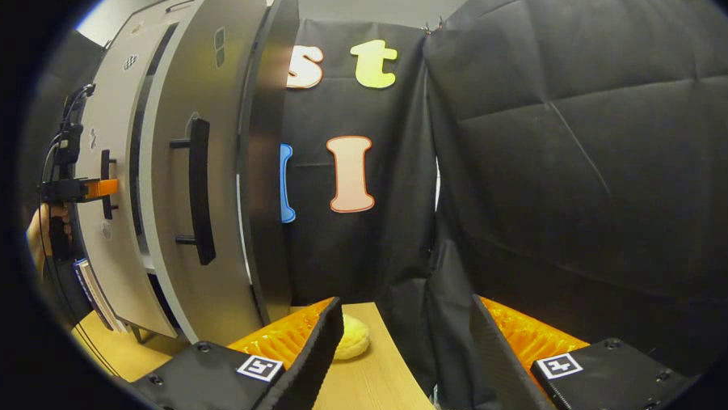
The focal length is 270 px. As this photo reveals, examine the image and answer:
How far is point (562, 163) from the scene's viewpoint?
0.148 m

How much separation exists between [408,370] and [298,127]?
1.152 feet

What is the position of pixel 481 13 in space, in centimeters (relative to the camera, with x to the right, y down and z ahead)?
(12.3, -25.2, 19.7)

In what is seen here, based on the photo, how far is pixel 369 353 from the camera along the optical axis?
0.218 m

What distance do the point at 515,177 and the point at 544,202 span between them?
0.134 ft

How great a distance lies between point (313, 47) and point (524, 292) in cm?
45.9

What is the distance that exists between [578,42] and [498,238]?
224mm

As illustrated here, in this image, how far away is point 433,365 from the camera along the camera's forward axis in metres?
0.351

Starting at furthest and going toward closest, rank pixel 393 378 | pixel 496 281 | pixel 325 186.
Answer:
pixel 325 186
pixel 496 281
pixel 393 378

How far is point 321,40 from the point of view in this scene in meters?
0.330

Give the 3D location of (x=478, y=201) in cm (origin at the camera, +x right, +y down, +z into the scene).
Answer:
(12.5, -0.3, 26.4)

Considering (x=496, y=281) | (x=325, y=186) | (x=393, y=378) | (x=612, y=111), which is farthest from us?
(x=325, y=186)

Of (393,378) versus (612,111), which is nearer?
(612,111)

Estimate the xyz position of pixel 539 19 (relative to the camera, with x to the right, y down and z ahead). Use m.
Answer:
(0.143, -0.184, 0.128)

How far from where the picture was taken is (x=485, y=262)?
0.876 feet

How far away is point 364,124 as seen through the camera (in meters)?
0.355

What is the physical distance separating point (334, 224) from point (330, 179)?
72mm

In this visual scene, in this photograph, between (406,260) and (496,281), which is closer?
(496,281)

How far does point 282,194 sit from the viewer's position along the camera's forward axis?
34.0cm

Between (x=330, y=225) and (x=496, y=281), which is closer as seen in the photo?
(x=496, y=281)

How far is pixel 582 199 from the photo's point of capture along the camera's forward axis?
135 millimetres

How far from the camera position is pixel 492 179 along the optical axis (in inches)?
9.21

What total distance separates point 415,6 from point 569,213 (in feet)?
1.703
